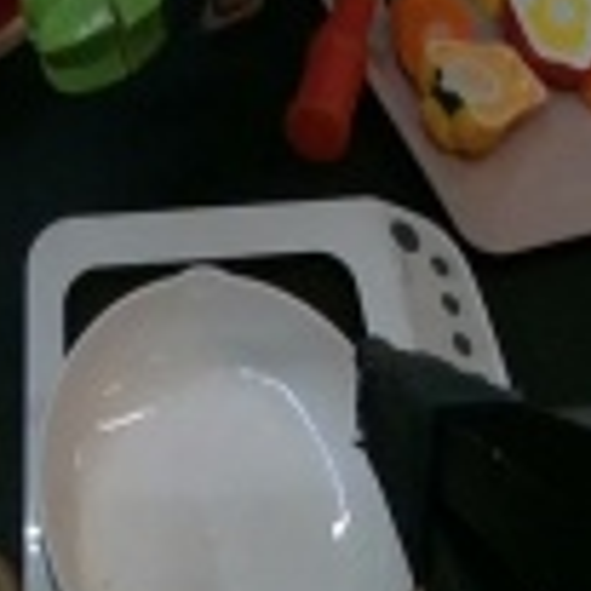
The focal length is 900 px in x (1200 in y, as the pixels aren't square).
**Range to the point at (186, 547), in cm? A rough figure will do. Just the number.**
30

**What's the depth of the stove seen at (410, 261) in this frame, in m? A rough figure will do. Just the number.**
0.40

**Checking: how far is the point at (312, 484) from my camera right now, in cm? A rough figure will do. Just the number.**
32

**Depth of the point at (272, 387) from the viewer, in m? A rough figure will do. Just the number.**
0.33

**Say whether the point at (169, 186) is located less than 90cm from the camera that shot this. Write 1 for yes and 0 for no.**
1

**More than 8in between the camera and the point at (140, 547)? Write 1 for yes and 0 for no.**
1

